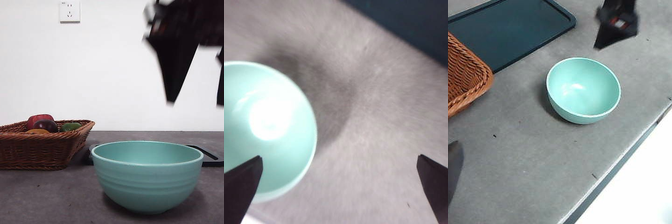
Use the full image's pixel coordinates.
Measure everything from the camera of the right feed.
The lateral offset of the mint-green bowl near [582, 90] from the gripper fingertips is 0.010 meters right.
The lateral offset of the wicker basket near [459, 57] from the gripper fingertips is 0.184 meters left.
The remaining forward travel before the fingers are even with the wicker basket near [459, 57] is 0.347 meters.
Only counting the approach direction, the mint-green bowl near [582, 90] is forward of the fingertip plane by 0.386 meters.
